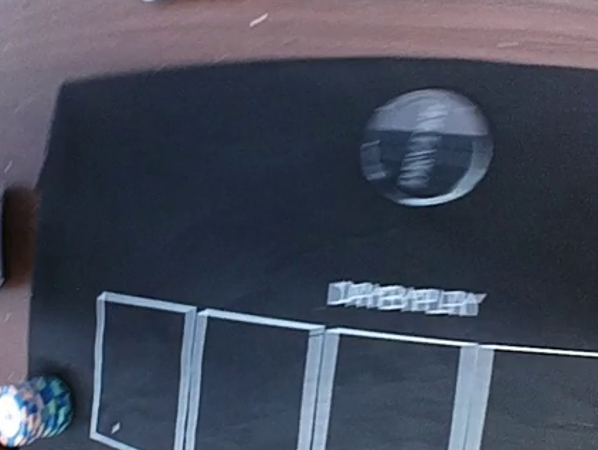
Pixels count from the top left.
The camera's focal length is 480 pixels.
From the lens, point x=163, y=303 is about 276mm away.
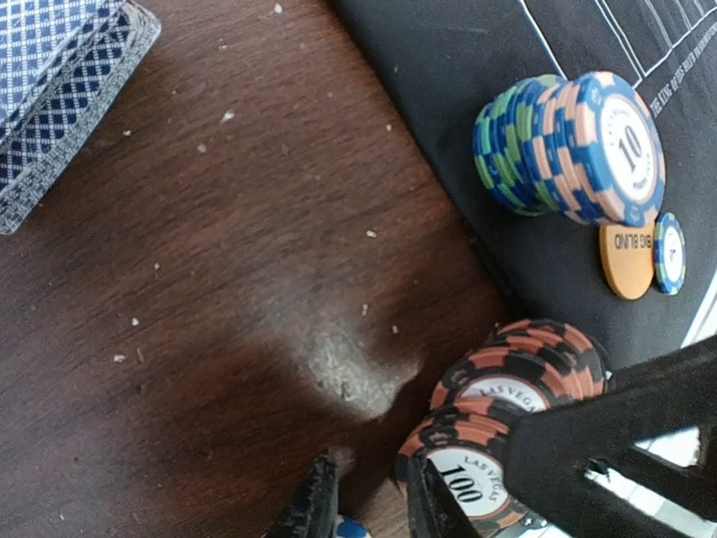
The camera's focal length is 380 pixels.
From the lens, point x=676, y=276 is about 144mm away.
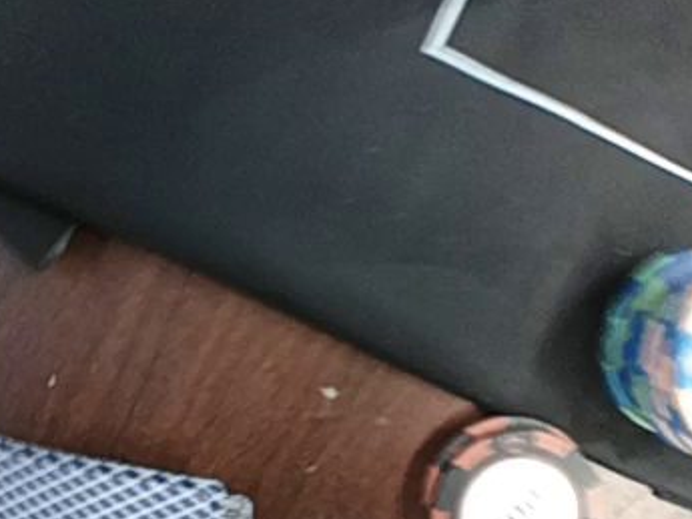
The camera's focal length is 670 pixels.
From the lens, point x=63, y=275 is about 168mm away.
